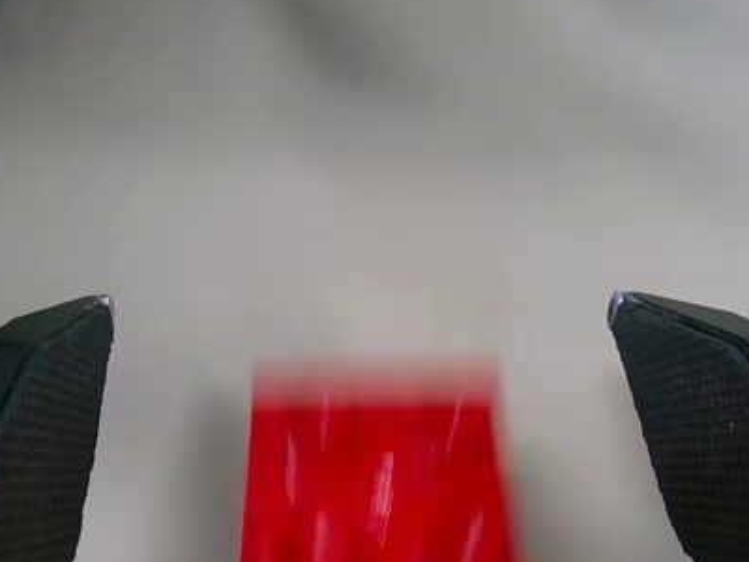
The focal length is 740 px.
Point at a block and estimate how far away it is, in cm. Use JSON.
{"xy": [382, 512], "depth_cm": 9.3}
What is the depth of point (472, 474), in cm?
9.2
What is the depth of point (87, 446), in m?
0.090
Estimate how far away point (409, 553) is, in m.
0.089
